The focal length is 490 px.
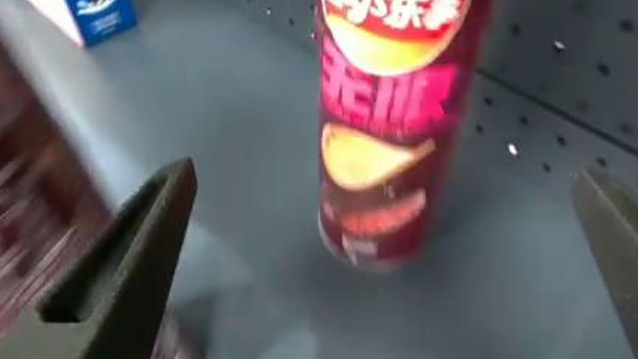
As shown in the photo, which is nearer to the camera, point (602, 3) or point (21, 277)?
point (21, 277)

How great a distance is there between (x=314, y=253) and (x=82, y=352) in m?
0.230

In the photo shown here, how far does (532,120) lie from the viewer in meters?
0.300

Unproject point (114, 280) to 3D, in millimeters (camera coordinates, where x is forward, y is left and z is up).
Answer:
(87, 35, -18)

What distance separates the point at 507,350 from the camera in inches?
10.58

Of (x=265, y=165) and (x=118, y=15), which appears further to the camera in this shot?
(x=118, y=15)

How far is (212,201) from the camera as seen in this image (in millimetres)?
323

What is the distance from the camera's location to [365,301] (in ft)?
0.937

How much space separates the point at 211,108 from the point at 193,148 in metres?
0.043

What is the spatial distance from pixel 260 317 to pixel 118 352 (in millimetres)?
199

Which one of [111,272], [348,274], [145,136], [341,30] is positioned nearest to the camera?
[111,272]

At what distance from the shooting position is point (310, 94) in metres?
0.391

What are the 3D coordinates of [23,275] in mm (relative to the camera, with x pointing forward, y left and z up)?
(127, 74, -24)

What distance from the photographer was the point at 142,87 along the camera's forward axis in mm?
395

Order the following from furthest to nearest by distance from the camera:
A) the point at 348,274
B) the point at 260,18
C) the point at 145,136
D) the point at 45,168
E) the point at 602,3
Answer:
the point at 260,18 → the point at 145,136 → the point at 348,274 → the point at 602,3 → the point at 45,168

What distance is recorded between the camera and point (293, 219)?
0.314 metres

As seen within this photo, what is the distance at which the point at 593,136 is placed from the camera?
0.900 feet

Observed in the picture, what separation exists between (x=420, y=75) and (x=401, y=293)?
0.495 ft

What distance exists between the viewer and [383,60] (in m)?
0.181

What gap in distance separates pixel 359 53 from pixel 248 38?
0.912 feet

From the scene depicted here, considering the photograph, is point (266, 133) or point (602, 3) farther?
point (266, 133)

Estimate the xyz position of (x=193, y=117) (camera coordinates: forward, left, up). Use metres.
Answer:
(0.373, 0.093, 0.046)

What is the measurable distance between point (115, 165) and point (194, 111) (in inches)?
2.75
